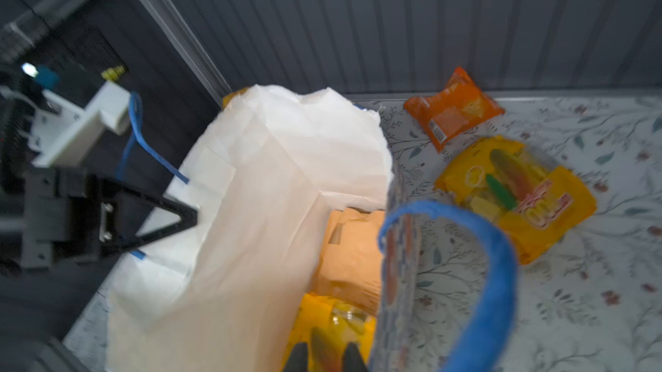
To tow the yellow packet at pixel <535, 200> toward the nearer side edge of the picture, do you pull it left?
a: yes
b: no
Answer: b
Counting everything to the gripper's right as seen by the camera, is the yellow packet at pixel <535, 200> one of the things counted?
a: yes
b: no
Answer: a
